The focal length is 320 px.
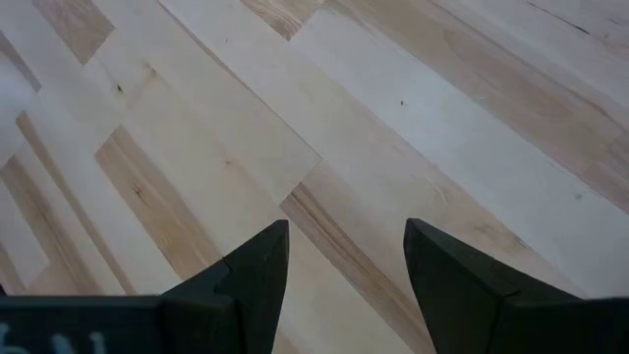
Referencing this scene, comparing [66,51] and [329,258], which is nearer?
[329,258]

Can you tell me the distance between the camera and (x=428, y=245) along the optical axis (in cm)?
8.6

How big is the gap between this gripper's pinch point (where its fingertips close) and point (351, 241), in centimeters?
10.1

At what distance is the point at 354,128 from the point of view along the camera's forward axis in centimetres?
21.5

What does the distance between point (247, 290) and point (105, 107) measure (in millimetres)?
285

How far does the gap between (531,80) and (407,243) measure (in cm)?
15.1

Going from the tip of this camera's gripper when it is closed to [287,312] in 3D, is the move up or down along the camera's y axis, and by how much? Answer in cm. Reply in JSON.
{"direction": "down", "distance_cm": 7.0}

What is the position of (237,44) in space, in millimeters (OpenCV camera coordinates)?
(-61, -102, 249)

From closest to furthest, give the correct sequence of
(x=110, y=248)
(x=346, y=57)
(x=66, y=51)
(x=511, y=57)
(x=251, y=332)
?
(x=251, y=332)
(x=511, y=57)
(x=346, y=57)
(x=110, y=248)
(x=66, y=51)

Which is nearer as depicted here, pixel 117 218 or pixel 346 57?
pixel 346 57

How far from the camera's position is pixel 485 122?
192mm

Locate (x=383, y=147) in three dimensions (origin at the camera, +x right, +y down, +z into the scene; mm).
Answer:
(43, -20, 208)

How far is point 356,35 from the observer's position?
22.2cm

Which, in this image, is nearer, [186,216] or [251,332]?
[251,332]

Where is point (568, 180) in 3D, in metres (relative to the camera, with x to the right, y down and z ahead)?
(0.139, 0.002, 0.177)

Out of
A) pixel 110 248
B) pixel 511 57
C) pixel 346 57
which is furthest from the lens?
pixel 110 248

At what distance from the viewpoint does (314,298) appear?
20.9 centimetres

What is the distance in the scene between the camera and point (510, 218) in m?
0.183

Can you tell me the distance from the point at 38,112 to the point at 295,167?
265 millimetres

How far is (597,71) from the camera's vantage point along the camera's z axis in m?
0.179

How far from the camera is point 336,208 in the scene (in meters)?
0.212

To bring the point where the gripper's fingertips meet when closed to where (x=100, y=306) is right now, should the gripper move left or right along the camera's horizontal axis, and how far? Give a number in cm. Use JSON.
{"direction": "left", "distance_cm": 3.6}

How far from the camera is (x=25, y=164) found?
299 millimetres

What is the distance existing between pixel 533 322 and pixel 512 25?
0.667 ft

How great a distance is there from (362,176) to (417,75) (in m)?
0.074

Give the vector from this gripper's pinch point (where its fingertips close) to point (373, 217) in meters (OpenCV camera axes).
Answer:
(0.026, 0.007, 0.095)

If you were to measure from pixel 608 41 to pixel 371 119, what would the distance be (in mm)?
137
